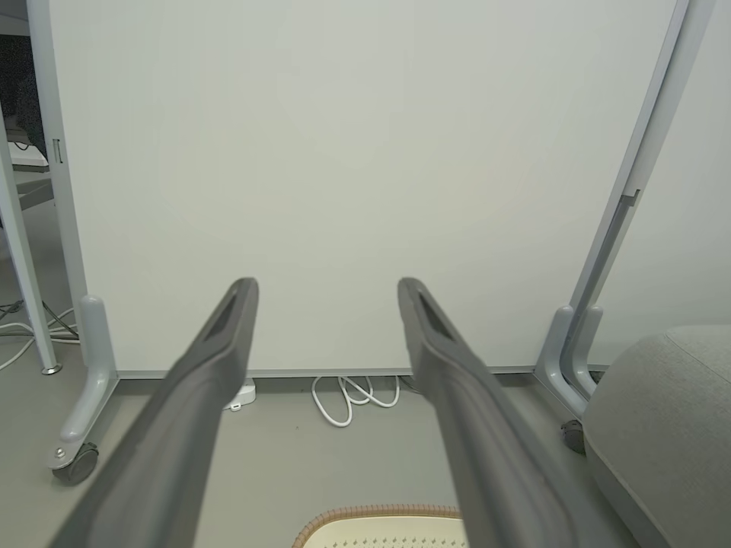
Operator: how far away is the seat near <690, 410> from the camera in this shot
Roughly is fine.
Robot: 19 in
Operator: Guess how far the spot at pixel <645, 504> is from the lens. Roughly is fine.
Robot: 21 in
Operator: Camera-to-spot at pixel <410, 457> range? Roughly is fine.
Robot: 28 in
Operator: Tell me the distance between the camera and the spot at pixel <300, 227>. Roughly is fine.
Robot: 25 in
